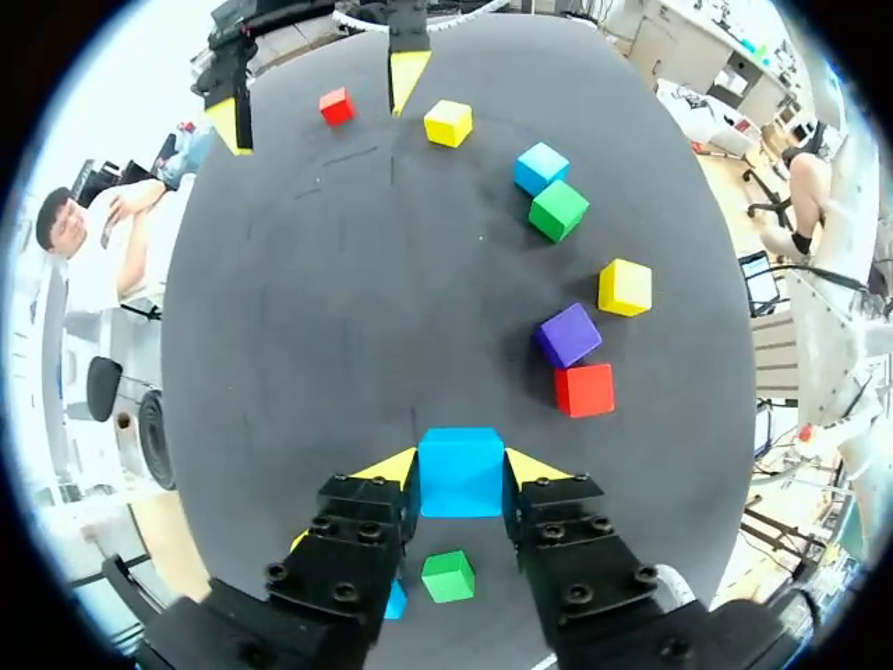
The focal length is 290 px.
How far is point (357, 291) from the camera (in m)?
0.21
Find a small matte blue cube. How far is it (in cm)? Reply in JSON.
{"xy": [462, 486], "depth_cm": 9.6}
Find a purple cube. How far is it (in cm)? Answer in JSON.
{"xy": [568, 335], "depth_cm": 16.9}
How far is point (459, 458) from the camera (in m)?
0.10
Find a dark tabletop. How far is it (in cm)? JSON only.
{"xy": [350, 321], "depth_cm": 21.1}
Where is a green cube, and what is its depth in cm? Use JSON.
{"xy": [448, 577], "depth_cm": 15.7}
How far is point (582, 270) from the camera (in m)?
0.20
